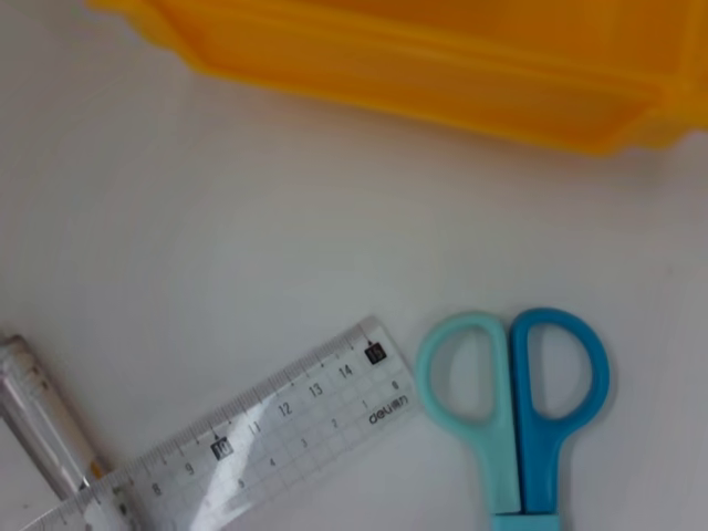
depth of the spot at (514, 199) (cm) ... 19.9
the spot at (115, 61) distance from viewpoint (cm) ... 21.0
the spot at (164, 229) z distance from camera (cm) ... 20.3
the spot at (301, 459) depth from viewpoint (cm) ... 19.2
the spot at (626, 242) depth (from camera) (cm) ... 19.5
